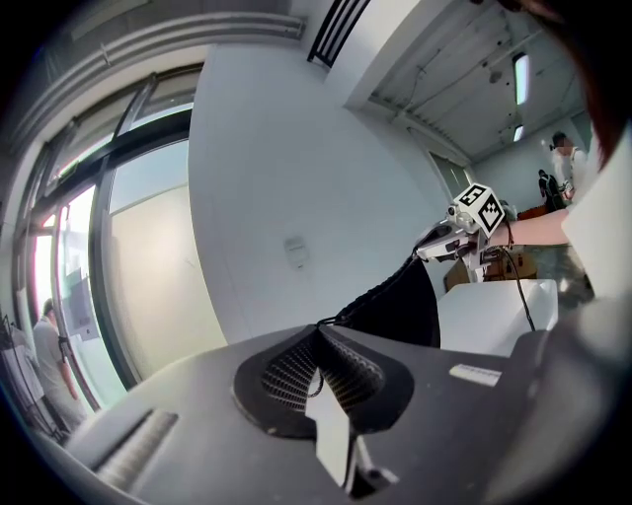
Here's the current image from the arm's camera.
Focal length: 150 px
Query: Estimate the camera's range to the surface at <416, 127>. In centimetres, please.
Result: About 144.0cm from the camera.
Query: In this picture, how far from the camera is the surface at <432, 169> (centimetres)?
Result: 141.1cm.
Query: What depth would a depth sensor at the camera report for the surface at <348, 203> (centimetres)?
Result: The surface at <348, 203> sits about 77.7cm away.
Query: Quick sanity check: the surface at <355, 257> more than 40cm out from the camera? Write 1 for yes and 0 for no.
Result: 1
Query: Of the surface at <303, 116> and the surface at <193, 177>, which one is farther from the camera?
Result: I'd go with the surface at <303, 116>.
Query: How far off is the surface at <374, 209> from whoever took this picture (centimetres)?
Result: Roughly 84.2cm from the viewpoint.
